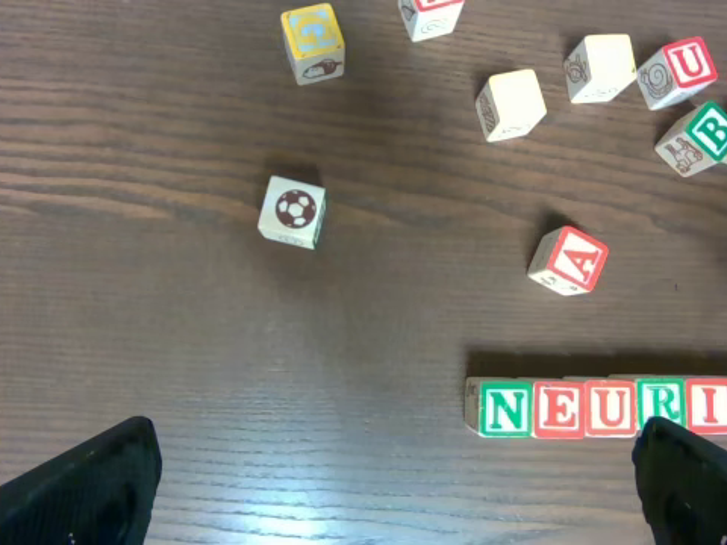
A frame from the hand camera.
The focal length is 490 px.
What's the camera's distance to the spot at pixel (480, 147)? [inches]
12.2 in
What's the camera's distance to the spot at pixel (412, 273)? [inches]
11.7 in
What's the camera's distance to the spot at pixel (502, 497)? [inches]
11.1 in
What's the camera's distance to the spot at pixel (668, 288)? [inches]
12.0 in
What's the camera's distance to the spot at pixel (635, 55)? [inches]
12.9 in
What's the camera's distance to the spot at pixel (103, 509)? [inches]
3.4 in
